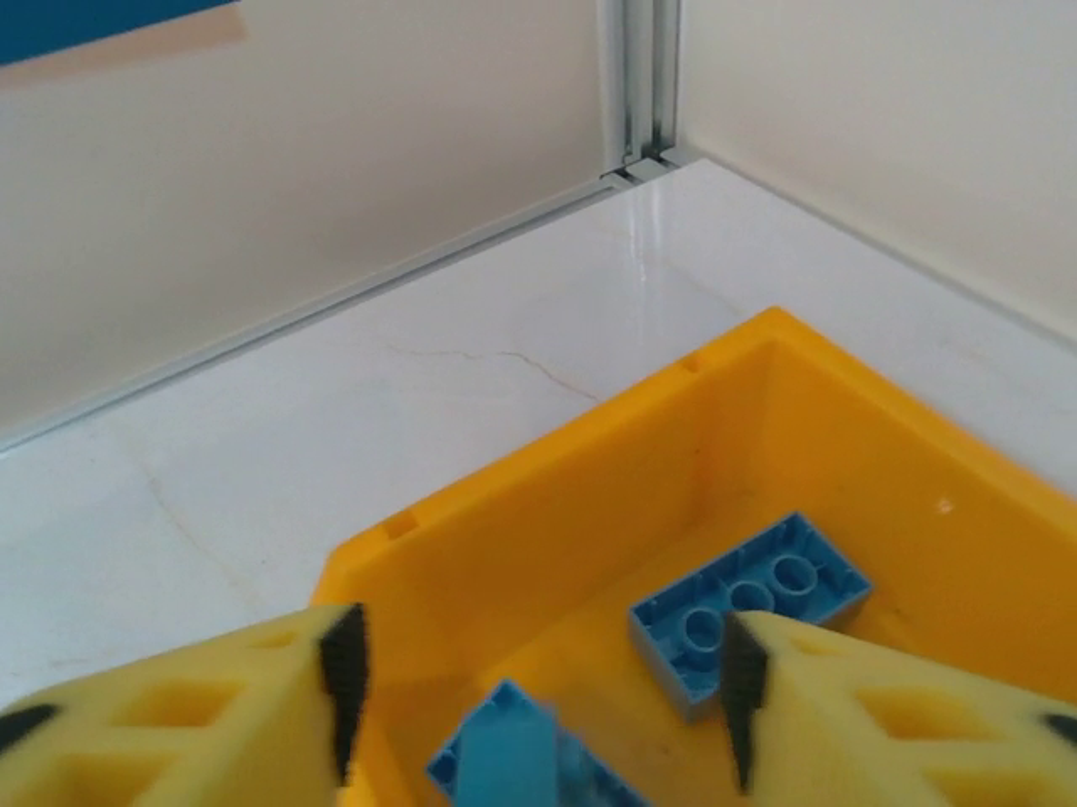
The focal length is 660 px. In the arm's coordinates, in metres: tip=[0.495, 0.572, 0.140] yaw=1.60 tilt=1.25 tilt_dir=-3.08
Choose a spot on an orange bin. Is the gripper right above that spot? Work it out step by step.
Orange bin: at (510, 575)
Where the gripper would land: (572, 779)
Error right in the picture ≈ -0.015 m
Error up in the picture ≈ 0.052 m
Picture right, in the arm's axes = (cos(yaw), sin(yaw)) = (cos(1.60), sin(1.60)) = (-0.029, 1.000)
Picture up, in the arm's axes = (-sin(yaw), cos(yaw)) = (-1.000, -0.029)
Move = error right * picture right + error up * picture up = -0.015 * (-0.029, 1.000) + 0.052 * (-1.000, -0.029) = (-0.052, -0.017) m
New position = tip + move = (0.495, 0.572) + (-0.052, -0.017) = (0.443, 0.555) m
Distance to move = sqrt((-0.052)^2 + (-0.017)^2) = 0.055 m
Lined up (within 0.02 m)? 0.055 >= 0.02, so no
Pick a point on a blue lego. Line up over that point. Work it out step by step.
Blue lego: at (791, 572)
Where the gripper would land: (572, 779)
Error right in the picture ≈ 0.065 m
Error up in the picture ≈ 0.060 m
Picture right, in the arm's axes = (cos(yaw), sin(yaw)) = (cos(1.60), sin(1.60)) = (-0.029, 1.000)
Picture up, in the arm's axes = (-sin(yaw), cos(yaw)) = (-1.000, -0.029)
Move = error right * picture right + error up * picture up = 0.065 * (-0.029, 1.000) + 0.060 * (-1.000, -0.029) = (-0.062, 0.063) m
New position = tip + move = (0.495, 0.572) + (-0.062, 0.063) = (0.433, 0.635) m
Distance to move = sqrt((-0.062)^2 + 0.063^2) = 0.088 m
Lined up before moving (within 0.02 m)? 0.088 >= 0.02, so no
